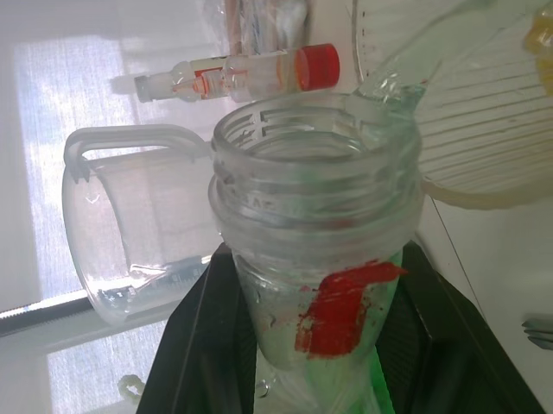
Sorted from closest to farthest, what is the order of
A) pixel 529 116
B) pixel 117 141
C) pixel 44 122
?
pixel 529 116 → pixel 117 141 → pixel 44 122

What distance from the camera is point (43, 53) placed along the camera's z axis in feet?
2.450

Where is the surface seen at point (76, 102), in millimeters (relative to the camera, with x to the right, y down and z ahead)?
(-432, -225, 736)

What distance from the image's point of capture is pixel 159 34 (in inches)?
31.46

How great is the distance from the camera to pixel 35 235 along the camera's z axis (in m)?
0.655

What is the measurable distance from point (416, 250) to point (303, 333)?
29 mm

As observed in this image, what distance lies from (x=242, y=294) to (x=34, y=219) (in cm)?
75.4

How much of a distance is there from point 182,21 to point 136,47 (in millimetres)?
130

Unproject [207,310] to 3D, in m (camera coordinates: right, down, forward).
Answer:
(-0.012, 0.019, 0.062)

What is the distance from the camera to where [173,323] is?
62 millimetres

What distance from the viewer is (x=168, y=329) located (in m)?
0.062

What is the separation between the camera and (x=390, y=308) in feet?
0.218

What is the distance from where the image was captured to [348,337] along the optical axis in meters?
0.064

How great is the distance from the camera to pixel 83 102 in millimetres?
739

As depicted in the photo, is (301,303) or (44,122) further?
(44,122)

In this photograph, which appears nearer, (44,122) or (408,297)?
(408,297)

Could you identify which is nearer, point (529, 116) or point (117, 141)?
point (529, 116)

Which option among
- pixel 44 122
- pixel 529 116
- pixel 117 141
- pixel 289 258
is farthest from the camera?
pixel 44 122

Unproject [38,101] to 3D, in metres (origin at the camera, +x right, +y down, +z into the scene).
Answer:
(-0.505, -0.222, 0.722)

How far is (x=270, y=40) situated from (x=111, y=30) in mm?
604

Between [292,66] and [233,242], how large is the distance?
0.892ft

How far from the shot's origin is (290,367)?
0.070 meters

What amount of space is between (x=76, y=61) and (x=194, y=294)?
88.1 cm
